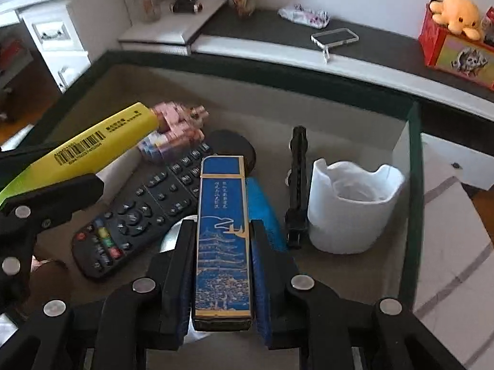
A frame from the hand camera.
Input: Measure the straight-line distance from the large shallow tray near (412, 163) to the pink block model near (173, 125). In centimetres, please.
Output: 17.3 centimetres.
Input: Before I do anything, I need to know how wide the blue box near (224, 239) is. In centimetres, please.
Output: 1.9 centimetres.
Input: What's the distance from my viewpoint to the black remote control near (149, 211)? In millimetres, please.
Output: 189 millimetres.
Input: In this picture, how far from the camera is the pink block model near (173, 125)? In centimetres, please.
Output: 22.5 centimetres.
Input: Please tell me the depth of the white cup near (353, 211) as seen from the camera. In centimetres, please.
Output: 14.3 centimetres.
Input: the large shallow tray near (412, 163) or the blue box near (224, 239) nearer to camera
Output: The blue box.
